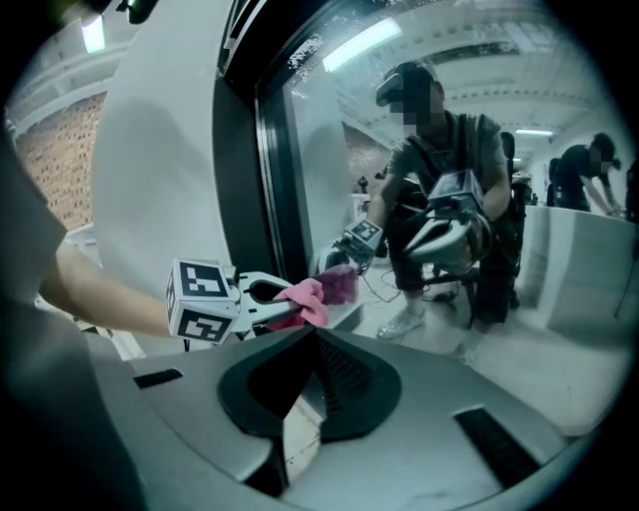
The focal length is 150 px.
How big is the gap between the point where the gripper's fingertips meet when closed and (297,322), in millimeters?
158

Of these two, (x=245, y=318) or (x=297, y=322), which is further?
(x=297, y=322)

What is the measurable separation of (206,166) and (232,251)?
0.174 m

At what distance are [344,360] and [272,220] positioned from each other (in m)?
0.294

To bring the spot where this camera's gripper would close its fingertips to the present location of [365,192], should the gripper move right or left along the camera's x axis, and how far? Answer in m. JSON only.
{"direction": "right", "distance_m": 0.902}

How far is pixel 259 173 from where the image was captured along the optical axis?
0.915 feet

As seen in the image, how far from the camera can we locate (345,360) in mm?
71

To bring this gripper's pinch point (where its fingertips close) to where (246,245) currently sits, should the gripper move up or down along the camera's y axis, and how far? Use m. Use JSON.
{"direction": "up", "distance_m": 0.069}

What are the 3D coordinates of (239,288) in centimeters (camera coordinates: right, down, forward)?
(-11.7, 5.3, 20.3)

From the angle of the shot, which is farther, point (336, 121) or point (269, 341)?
point (336, 121)

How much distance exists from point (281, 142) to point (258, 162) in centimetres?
8.1

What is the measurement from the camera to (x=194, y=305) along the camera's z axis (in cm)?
11.1

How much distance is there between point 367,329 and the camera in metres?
0.629

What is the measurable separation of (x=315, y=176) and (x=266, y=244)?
0.238 metres

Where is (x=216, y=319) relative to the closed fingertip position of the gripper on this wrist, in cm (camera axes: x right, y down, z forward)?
(-9.5, 1.4, 2.0)

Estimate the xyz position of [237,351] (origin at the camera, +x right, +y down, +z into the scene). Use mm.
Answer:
(-42, 51, 64)

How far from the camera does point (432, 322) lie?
1.850 feet

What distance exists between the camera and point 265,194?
0.953 ft

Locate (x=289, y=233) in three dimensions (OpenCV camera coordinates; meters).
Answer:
(-0.068, -0.047, 0.344)

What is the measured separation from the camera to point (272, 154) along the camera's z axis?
0.286 metres

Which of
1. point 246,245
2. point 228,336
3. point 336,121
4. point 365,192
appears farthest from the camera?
point 365,192

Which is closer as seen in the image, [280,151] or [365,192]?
[280,151]

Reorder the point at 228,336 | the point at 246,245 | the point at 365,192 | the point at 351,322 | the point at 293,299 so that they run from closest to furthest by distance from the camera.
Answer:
the point at 228,336, the point at 293,299, the point at 246,245, the point at 351,322, the point at 365,192

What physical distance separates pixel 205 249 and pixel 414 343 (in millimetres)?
751

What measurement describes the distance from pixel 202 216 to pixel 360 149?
346.3 centimetres

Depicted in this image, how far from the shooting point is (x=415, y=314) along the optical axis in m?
0.600

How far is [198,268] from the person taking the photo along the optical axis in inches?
5.79
